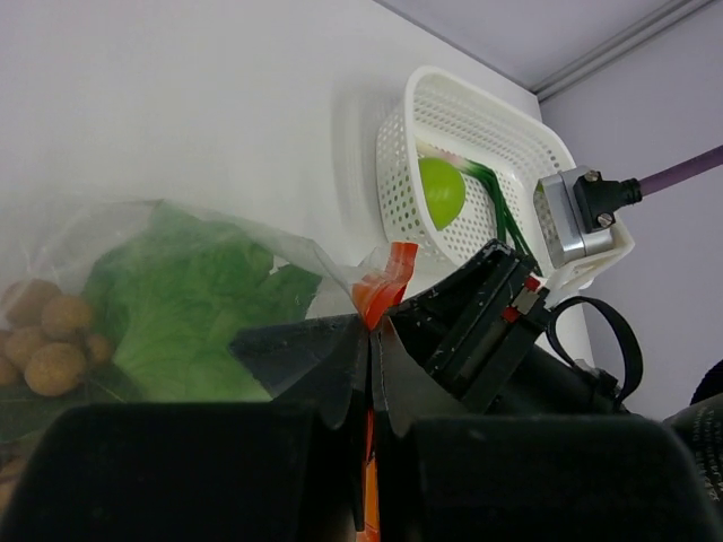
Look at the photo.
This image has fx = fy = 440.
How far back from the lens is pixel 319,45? ~51 cm
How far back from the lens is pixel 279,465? ~3 cm
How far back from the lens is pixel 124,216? ~33 cm
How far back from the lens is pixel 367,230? ~48 cm
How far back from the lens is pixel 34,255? ~29 cm
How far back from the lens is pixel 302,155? ~45 cm
